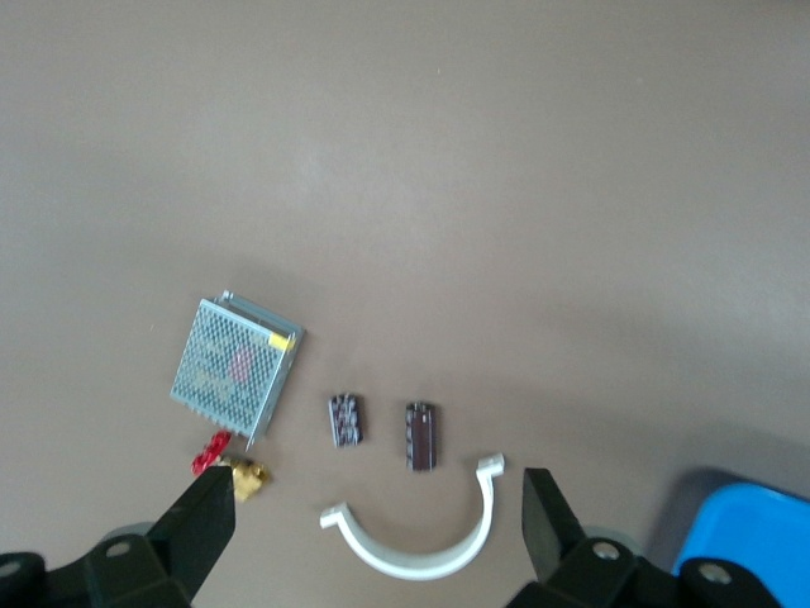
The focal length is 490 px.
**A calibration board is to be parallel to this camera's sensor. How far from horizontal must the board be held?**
12°

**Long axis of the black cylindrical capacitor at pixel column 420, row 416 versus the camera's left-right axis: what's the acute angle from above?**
89°

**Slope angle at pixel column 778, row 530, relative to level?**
0°

